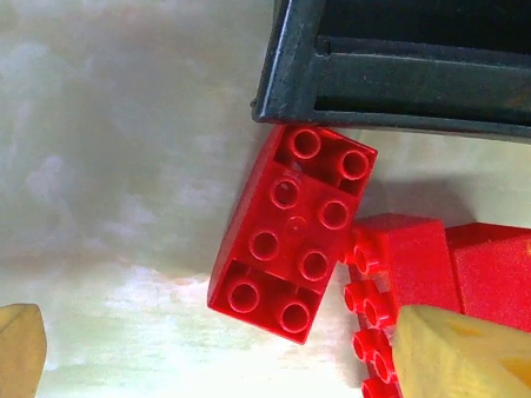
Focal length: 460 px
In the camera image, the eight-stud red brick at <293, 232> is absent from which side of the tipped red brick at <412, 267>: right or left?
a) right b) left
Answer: a)
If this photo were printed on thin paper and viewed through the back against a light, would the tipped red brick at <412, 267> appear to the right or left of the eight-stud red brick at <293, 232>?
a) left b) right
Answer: a)
